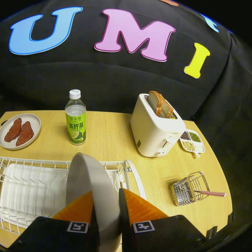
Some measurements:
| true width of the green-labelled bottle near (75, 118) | 58 millimetres. |
